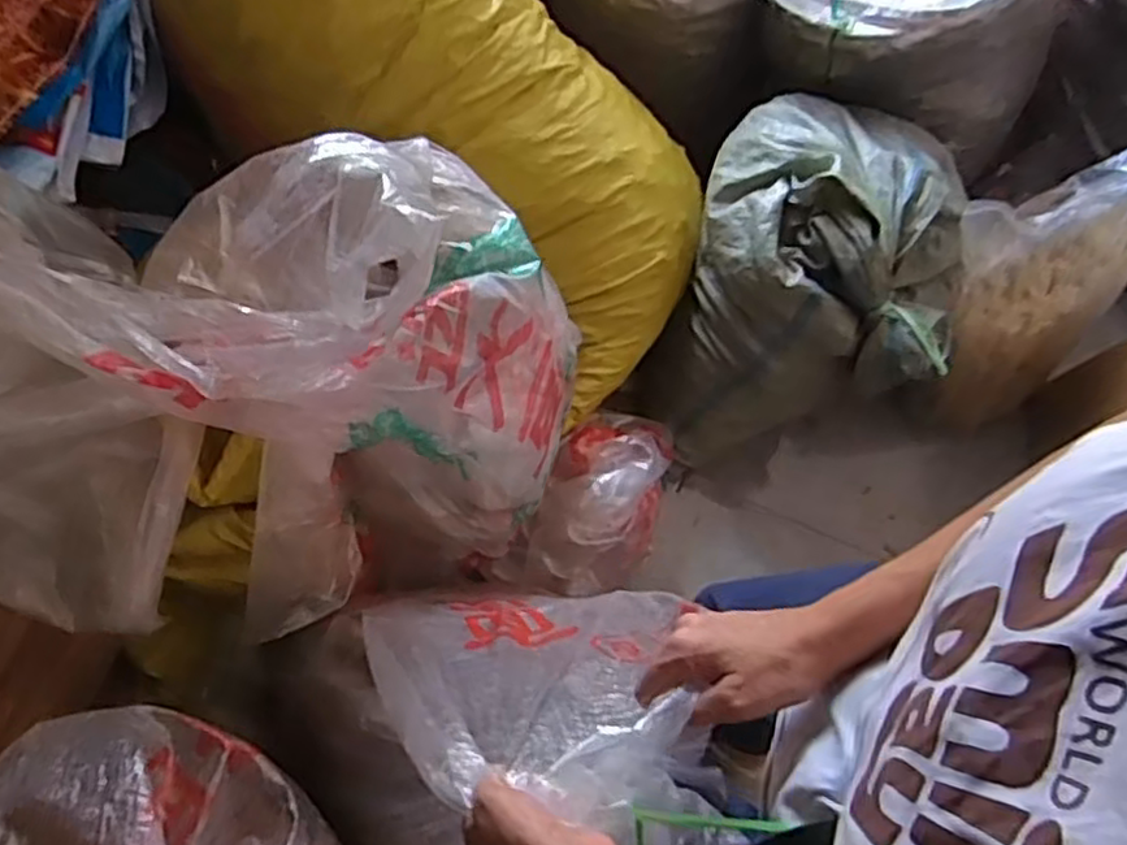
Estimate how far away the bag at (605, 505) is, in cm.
123.4
